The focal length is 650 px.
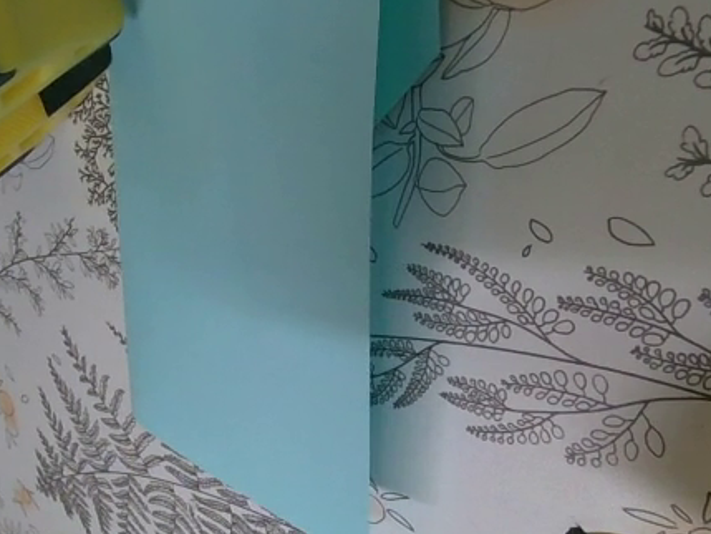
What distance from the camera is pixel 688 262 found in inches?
3.70

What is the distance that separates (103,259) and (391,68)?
0.358ft

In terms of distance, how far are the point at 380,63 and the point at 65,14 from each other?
2.27 inches

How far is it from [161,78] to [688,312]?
4.46 inches

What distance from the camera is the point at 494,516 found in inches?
4.80

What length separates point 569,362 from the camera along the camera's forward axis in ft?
0.351

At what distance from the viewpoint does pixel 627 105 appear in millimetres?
95

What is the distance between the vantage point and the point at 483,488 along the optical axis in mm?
122

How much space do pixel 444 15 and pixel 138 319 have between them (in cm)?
10.9

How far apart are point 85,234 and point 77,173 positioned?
0.018 meters

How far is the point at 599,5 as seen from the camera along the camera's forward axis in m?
0.094

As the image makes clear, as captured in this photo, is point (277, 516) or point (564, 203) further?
point (277, 516)

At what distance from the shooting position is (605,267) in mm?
101

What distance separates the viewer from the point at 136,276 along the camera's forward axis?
6.50 inches

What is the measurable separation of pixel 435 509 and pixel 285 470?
0.035m

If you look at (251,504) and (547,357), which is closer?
(547,357)

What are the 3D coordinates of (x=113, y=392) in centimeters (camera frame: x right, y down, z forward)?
(-7.6, 3.9, 19.7)

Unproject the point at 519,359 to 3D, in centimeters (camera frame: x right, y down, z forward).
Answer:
(2.8, 1.6, 11.2)

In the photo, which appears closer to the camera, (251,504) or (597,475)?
(597,475)

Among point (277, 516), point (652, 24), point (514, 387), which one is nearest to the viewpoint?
point (652, 24)

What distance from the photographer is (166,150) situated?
0.483ft

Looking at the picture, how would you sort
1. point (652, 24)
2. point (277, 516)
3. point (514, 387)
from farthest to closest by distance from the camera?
point (277, 516) > point (514, 387) > point (652, 24)

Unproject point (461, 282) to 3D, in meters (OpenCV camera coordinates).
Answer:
(0.019, 0.003, 0.116)
